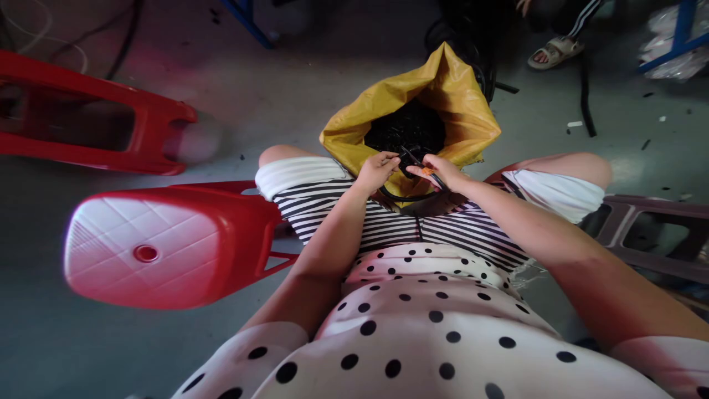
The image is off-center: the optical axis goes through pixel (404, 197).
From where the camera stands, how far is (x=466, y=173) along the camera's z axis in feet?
2.71

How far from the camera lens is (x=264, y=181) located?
35.4 centimetres

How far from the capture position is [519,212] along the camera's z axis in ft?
0.90

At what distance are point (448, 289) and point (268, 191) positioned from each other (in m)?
0.39

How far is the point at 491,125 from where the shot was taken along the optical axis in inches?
17.03

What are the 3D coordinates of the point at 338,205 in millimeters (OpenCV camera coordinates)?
(-124, 20, 328)

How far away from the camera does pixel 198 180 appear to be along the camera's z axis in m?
0.78

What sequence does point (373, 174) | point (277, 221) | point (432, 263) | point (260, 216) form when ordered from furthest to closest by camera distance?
point (277, 221), point (260, 216), point (373, 174), point (432, 263)

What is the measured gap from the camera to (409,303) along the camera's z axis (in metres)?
0.18

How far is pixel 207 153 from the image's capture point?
753mm

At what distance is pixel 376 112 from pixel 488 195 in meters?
0.40

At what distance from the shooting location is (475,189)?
0.32 meters

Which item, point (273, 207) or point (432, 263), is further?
point (273, 207)

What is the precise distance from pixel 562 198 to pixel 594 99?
954 millimetres

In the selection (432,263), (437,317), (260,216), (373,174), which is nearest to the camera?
(437,317)

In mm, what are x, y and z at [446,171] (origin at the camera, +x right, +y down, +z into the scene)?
(80, -65, 339)

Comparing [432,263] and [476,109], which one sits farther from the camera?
[476,109]

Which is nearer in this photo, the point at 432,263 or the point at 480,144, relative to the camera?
the point at 432,263

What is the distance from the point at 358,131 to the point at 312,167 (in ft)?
0.83

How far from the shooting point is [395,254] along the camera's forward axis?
0.29 m

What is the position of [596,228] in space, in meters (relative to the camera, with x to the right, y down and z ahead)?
(0.953, 0.203, 0.872)

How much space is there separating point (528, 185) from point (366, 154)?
1.358 ft

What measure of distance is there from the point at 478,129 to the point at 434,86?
25.0 centimetres
